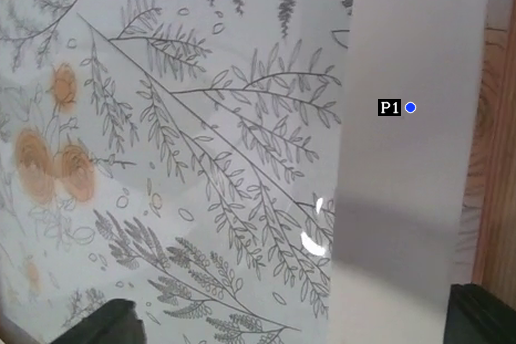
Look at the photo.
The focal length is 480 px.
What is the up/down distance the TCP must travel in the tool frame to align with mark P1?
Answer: 3.8 cm up
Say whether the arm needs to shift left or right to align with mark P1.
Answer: Right
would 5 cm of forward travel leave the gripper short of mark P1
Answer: No
